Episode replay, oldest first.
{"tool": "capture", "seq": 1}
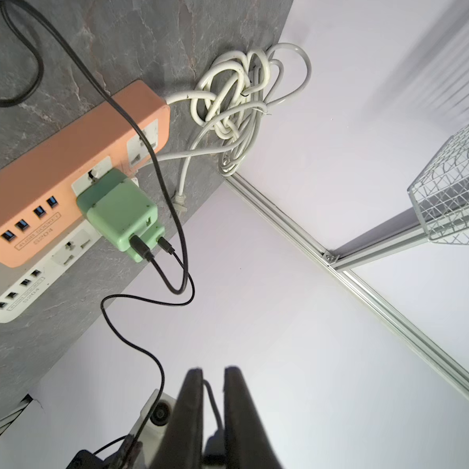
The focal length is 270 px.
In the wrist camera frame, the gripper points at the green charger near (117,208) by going up.
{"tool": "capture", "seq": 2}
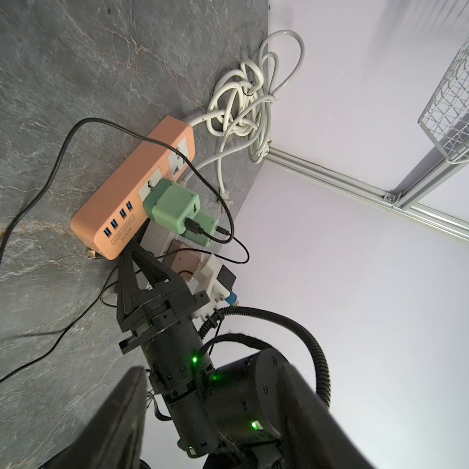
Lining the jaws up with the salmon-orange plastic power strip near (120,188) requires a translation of 3.2 in left and 0.2 in up.
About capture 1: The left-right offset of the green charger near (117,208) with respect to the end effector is 2.5 in left.
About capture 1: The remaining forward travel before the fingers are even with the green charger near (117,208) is 4.6 in.
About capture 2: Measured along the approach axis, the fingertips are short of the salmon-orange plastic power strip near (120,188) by 7.2 in.
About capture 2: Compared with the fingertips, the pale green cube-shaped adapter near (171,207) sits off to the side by 1.4 in left.
